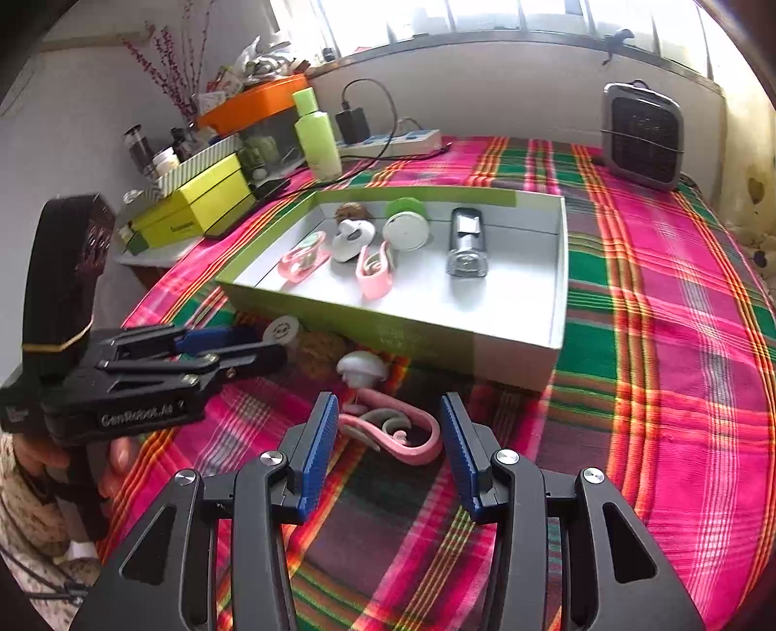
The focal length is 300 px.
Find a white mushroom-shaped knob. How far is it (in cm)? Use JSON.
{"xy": [362, 369], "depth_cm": 14.1}
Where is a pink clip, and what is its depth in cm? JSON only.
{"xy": [300, 261], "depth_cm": 23.1}
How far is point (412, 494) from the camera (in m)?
0.12
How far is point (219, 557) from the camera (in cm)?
10.2
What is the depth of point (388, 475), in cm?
12.3
